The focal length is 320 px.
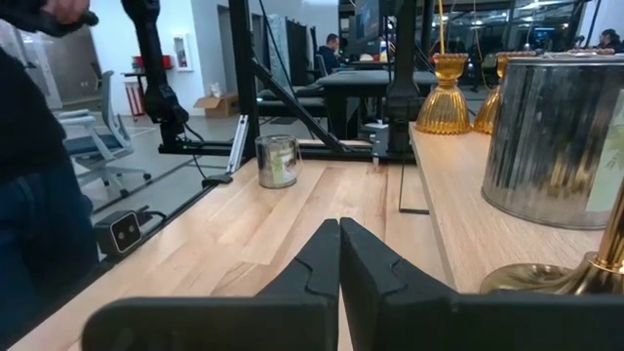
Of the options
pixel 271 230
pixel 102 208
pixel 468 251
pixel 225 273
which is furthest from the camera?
pixel 102 208

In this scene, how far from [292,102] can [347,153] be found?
0.580 feet

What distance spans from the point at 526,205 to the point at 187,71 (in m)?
5.868

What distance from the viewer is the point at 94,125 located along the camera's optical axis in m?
2.533

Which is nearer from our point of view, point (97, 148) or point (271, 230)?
point (271, 230)

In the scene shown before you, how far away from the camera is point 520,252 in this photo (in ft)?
0.533

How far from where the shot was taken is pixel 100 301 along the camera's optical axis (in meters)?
0.344

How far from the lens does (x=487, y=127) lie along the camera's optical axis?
1.252 ft

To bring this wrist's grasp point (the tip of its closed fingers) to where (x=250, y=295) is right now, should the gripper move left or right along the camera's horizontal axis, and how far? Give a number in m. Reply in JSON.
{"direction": "left", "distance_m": 0.076}

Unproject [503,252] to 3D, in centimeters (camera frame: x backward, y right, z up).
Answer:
(-16.3, 10.1, -3.9)

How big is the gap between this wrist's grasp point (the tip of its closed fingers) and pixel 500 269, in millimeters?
92

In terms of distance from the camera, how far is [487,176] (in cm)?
22.2

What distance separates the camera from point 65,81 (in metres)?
4.723

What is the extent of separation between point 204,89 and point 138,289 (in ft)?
18.240

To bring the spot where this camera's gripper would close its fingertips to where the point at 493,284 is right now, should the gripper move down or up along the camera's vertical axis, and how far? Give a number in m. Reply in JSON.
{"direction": "down", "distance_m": 0.030}

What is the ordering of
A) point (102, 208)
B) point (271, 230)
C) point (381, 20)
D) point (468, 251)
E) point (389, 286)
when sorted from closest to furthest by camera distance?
point (389, 286) → point (468, 251) → point (271, 230) → point (381, 20) → point (102, 208)

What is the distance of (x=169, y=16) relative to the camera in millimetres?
5021

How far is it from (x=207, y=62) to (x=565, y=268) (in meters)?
5.963

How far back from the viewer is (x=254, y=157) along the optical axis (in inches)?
32.07

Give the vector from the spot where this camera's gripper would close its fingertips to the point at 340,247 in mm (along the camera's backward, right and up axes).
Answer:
(25, -2, 0)

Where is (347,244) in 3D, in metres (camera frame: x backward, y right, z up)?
(-0.085, 0.010, -0.018)

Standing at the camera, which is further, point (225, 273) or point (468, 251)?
point (225, 273)

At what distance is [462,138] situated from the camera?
1.193 feet

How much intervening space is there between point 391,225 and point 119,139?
2.914 meters

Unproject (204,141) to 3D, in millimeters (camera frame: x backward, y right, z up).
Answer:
(-899, -301, 100)

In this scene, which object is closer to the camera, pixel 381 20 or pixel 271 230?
pixel 271 230

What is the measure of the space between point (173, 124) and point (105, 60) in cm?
519.9
